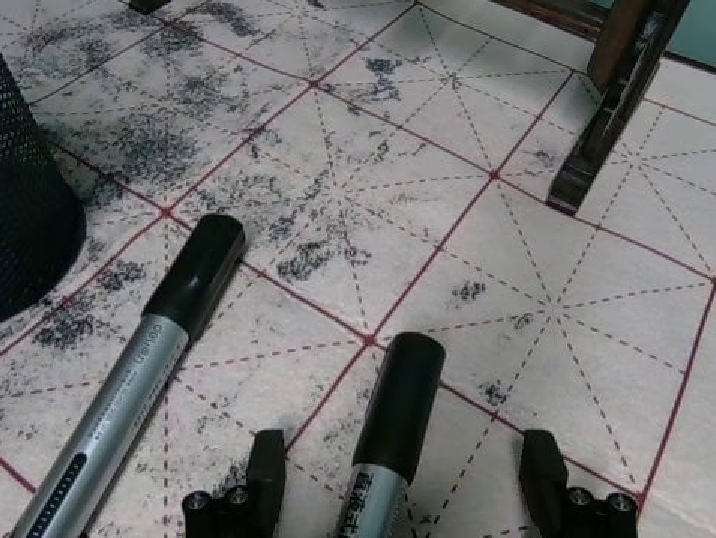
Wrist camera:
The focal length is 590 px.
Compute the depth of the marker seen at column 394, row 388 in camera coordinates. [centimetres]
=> 17.9 centimetres
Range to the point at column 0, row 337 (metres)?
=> 0.201 metres
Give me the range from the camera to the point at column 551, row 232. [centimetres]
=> 23.5 centimetres
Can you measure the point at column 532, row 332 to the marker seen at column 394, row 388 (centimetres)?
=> 6.0 centimetres
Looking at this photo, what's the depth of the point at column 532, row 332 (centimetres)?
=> 20.8 centimetres
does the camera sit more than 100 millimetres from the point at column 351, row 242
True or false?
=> true
